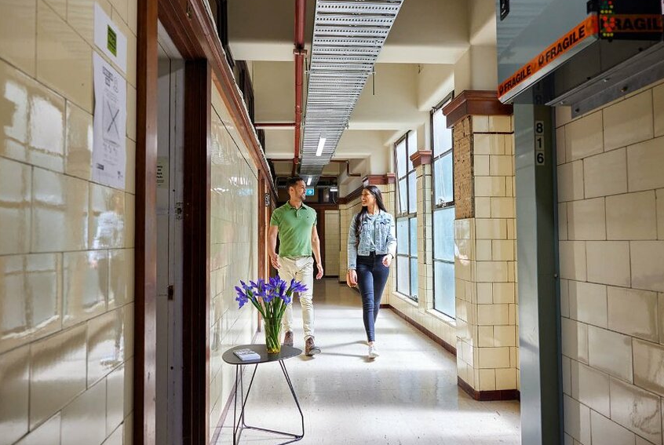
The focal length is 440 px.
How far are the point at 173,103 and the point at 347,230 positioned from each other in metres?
10.5

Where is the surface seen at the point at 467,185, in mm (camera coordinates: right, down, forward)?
(1111, -303, 3608)

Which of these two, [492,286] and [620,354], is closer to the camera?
[620,354]

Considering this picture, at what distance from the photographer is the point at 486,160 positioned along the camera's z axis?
3.52 metres

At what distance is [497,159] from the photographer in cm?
352

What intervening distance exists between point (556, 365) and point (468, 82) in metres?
2.59

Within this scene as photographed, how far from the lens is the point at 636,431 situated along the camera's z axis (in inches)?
53.4

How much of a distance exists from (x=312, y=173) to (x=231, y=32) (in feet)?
17.0

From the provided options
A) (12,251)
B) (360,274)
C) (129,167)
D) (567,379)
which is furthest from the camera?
(360,274)

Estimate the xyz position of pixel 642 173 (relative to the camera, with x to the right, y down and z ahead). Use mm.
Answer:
(939, -150, 1332)

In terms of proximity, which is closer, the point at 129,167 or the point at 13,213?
the point at 13,213

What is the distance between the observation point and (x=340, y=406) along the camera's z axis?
3.30m

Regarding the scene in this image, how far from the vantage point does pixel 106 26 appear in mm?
1059

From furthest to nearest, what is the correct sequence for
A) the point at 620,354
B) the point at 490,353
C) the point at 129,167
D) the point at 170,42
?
the point at 490,353 → the point at 170,42 → the point at 620,354 → the point at 129,167

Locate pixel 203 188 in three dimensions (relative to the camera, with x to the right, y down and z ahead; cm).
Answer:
(-66, -17, 226)

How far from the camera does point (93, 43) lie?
3.24 ft

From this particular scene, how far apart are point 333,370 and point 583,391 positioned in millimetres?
2896

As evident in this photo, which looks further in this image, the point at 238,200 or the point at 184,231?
the point at 238,200

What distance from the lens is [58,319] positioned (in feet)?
2.74

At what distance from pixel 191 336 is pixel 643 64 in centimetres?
215

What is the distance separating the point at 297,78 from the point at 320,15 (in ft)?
4.32

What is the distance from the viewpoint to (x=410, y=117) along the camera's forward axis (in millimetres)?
6026

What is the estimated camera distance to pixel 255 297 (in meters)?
2.77
